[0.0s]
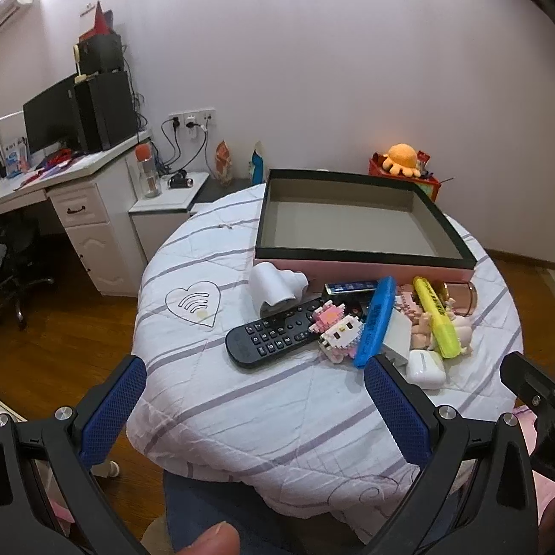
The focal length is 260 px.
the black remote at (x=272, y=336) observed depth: 24.1 centimetres
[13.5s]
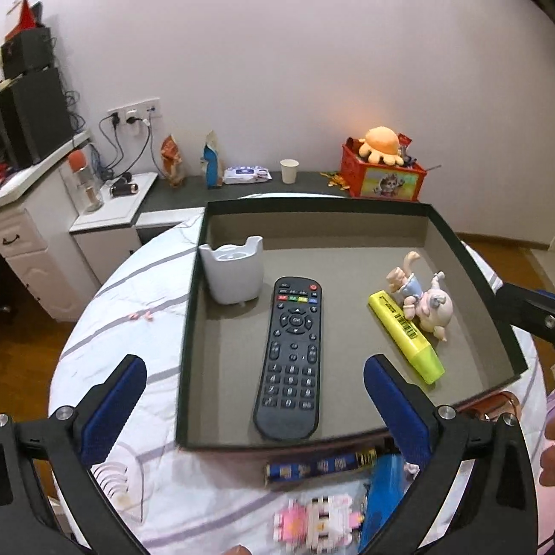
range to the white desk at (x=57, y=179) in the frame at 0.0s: 80.7 centimetres
